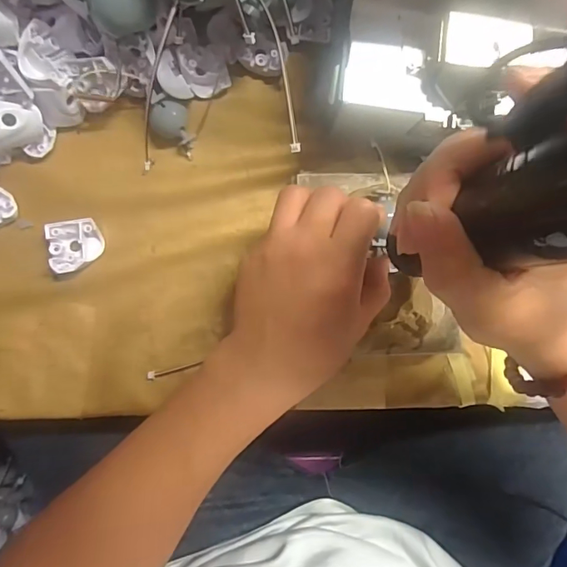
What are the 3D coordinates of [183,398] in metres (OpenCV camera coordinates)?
(-0.051, 0.058, 0.252)

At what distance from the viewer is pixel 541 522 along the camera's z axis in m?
0.406

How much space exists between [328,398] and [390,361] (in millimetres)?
48

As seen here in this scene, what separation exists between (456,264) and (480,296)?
1.5 cm

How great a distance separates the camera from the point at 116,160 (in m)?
0.319

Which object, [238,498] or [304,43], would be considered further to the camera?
[238,498]

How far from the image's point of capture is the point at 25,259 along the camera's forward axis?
311 mm

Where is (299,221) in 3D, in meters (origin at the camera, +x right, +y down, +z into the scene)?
(0.008, -0.033, 0.250)

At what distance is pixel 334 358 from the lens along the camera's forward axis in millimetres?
250

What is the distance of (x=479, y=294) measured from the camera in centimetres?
16.0

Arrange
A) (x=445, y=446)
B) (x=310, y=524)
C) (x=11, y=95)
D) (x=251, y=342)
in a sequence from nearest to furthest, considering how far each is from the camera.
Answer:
(x=251, y=342)
(x=11, y=95)
(x=310, y=524)
(x=445, y=446)

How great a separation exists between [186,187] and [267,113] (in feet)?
0.250

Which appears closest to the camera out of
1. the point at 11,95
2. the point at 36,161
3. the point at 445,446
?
the point at 11,95

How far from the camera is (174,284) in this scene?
1.044 feet

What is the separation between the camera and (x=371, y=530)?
37.4 centimetres

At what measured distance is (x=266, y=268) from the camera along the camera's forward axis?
0.243 metres

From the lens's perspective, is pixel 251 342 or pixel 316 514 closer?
pixel 251 342

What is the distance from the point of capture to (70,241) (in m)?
0.311

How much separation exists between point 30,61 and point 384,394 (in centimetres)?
30.3

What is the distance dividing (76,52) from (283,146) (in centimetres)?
14.2

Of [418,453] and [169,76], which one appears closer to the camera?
[169,76]

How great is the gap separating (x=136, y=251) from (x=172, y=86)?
108mm

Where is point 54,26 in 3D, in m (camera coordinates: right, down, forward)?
(-0.140, -0.158, 0.288)
